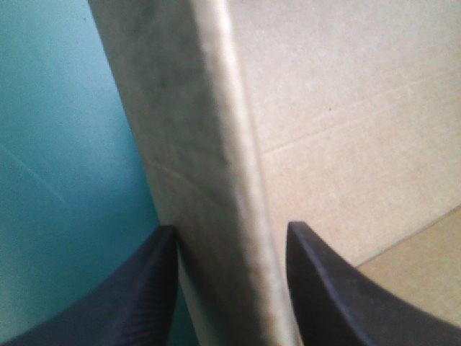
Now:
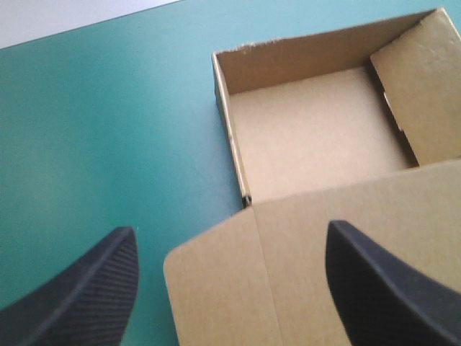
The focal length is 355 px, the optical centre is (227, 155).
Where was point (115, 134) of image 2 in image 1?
out of view
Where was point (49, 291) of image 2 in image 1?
on the gripper
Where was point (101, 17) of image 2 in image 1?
out of view
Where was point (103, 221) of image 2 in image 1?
out of view
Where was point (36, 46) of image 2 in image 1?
out of view
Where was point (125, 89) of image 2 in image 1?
out of view
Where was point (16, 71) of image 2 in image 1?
out of view
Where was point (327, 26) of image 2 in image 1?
out of view
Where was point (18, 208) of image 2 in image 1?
out of view
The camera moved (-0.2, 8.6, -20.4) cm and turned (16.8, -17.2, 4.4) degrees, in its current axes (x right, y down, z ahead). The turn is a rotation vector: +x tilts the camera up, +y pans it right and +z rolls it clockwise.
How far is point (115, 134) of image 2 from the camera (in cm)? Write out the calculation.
In image 1: out of view, so can't triangulate
Depth: about 49.1 cm
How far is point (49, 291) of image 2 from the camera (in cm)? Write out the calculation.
In image 1: it moves with the camera, so can't triangulate
Depth: about 8.0 cm
